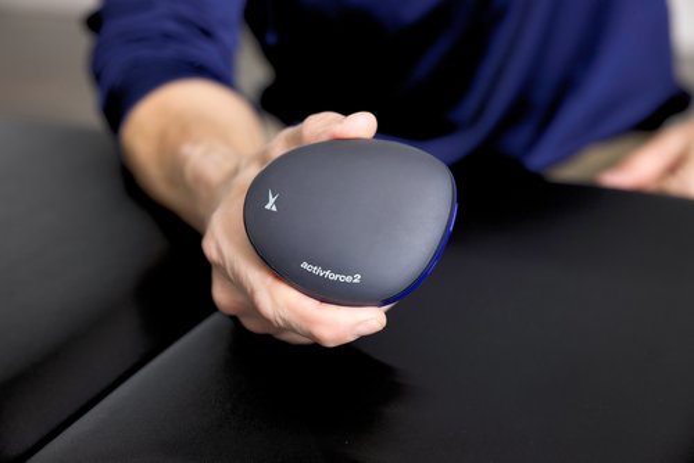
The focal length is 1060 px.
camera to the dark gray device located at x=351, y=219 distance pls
roughly 0.51 m

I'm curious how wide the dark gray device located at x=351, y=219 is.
roughly 0.10 m

